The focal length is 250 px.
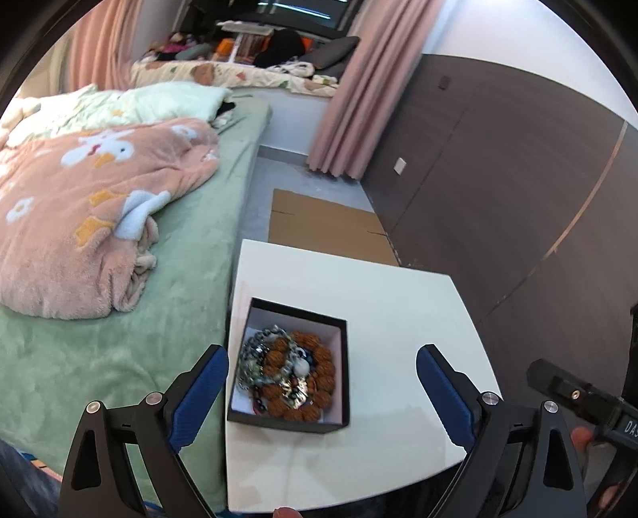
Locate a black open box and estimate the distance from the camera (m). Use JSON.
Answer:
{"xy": [340, 378], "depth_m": 0.219}

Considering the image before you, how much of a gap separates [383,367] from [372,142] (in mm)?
1609

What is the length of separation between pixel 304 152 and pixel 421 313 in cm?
161.6

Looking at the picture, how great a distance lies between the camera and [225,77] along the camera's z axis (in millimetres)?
1197

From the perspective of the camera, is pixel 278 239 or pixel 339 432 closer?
pixel 339 432

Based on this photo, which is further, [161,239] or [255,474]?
[161,239]

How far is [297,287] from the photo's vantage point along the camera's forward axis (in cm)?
34.4

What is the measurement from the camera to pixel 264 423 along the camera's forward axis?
0.576ft

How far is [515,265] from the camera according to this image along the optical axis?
61.9 centimetres

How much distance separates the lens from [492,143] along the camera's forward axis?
0.730 meters

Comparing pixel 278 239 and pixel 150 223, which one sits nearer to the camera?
pixel 150 223

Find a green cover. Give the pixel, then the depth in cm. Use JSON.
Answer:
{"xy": [191, 279], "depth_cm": 29.5}

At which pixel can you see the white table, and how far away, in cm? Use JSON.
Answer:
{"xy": [399, 303], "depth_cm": 39.0}

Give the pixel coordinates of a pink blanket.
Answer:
[79,223]

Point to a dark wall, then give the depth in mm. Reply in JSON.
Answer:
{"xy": [519, 179], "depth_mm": 617}

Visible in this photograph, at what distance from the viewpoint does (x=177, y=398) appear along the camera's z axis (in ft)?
0.209

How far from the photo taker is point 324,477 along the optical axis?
172mm

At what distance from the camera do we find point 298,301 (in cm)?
32.8

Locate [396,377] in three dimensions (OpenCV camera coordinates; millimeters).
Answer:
(102, 155, 287)

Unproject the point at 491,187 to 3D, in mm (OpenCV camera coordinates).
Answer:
(651, -288, 744)

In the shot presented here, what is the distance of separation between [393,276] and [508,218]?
59.4 cm

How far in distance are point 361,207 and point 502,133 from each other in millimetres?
1019
